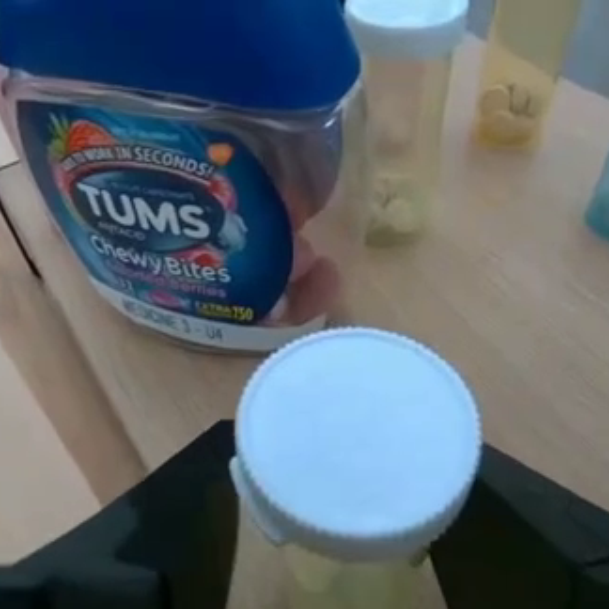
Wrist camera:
To fit around the white cap, the fingers should spread 0.028 m.
In the depth comparison of the white cap and the big blue bottle, the closer one is the white cap.
